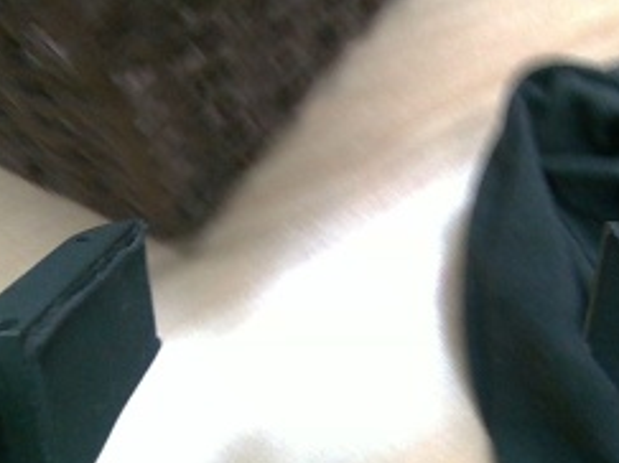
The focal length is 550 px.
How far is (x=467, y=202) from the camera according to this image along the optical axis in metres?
0.174

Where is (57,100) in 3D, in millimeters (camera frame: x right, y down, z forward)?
(-59, -31, 135)

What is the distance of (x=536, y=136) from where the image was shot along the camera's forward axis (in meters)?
0.184

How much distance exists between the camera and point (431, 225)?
17.1 cm

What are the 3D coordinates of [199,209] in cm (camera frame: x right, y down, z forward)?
(-3.3, -0.6, 17.1)

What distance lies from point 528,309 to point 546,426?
1.27 inches

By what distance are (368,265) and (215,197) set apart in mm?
52

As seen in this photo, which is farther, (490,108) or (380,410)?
(490,108)

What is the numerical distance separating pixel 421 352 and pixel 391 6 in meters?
0.138

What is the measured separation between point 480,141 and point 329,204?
0.185 ft

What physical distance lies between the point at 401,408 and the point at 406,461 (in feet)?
0.045

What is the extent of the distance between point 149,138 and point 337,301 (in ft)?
0.222

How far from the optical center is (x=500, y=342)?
15.1 centimetres

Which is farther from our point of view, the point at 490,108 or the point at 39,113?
the point at 490,108

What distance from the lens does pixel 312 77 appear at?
19.5 centimetres

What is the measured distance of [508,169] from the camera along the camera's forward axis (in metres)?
0.176

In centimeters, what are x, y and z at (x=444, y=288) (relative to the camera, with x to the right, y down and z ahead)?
(4.0, 1.7, 16.1)

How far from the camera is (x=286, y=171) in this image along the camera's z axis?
0.182 m

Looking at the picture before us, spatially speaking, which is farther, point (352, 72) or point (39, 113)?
point (352, 72)

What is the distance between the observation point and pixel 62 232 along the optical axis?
17.5 centimetres

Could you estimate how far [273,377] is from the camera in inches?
5.94
